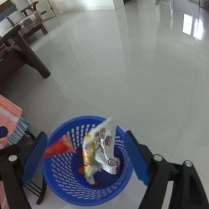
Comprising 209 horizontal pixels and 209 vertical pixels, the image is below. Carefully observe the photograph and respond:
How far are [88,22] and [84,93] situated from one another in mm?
1286

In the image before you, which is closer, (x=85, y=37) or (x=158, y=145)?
(x=158, y=145)

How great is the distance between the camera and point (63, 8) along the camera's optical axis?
6.463ft

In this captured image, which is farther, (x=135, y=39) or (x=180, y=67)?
(x=135, y=39)

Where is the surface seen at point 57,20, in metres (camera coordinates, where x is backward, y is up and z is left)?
(-1.810, 1.681, 0.848)

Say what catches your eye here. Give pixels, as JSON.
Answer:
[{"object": "white snack bag", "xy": [100, 146]}, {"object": "red wrapper", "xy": [58, 148]}]

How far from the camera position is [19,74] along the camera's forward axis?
0.989m

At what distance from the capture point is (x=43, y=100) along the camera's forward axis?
0.735 metres

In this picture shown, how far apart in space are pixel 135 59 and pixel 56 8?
2614mm

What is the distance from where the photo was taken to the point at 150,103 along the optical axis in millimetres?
615

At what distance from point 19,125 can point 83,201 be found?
0.512 metres

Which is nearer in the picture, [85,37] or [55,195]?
[55,195]

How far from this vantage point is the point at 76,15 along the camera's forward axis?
1753 millimetres

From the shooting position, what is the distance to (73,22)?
1525 mm

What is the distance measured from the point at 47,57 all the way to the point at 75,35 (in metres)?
0.456

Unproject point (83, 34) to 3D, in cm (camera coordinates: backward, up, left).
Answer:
(-116.6, 78.4, 20.7)

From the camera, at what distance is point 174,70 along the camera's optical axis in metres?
0.712

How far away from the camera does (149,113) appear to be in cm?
59.0
